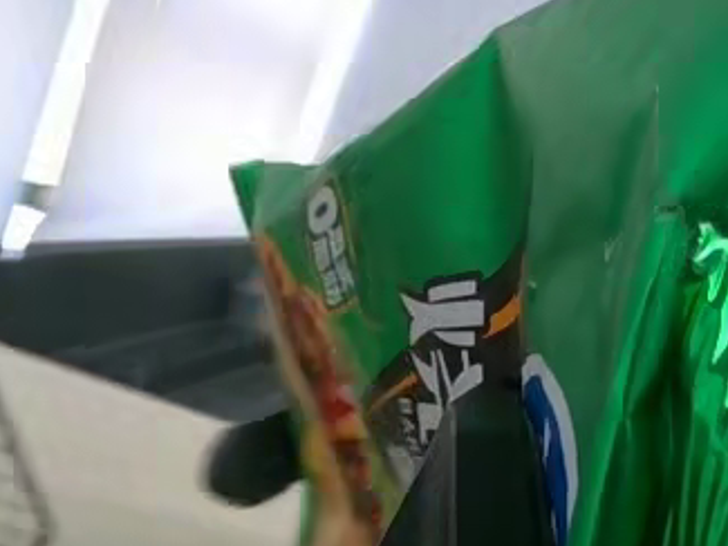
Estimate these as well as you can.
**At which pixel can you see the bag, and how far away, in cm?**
<668, 227>, 5.9 centimetres

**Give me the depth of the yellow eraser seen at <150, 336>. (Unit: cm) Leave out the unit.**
no yellow eraser in this image

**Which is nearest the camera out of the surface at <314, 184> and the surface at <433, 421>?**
surface at <433, 421>

